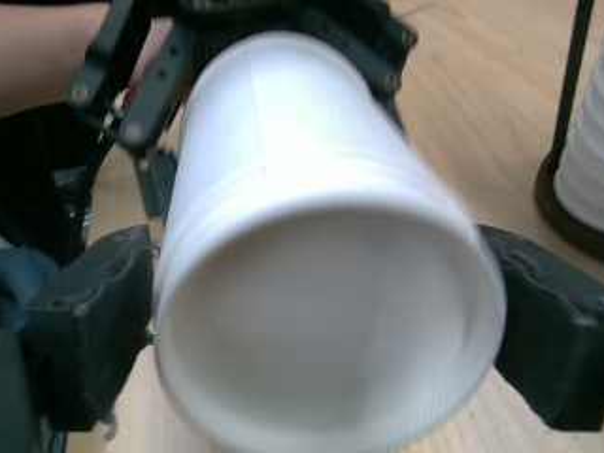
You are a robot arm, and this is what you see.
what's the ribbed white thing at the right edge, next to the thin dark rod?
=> a white ribbed cylindrical object, partly cut off
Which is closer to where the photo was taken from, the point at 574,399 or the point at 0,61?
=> the point at 574,399
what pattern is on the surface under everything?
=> light wood grain
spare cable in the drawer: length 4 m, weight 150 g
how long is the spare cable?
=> The spare cable is 4 m long.
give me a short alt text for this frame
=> A wrist camera view of a gripper and a white, round-ended object above a wooden surface.
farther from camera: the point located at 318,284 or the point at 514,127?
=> the point at 514,127
